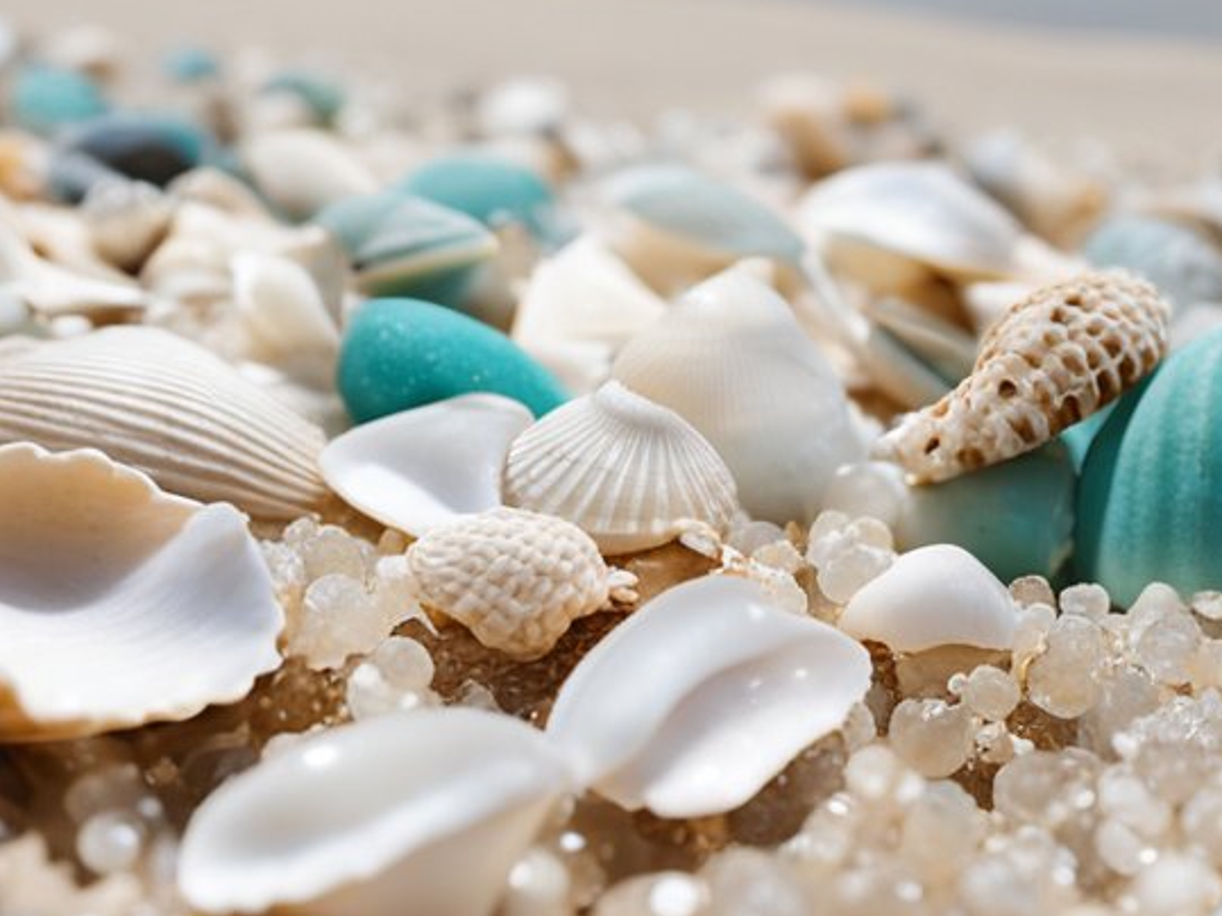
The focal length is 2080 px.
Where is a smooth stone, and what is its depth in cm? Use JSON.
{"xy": [431, 361], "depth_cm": 23.0}
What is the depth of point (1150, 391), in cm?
21.7
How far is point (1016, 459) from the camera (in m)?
0.220
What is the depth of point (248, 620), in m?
0.182
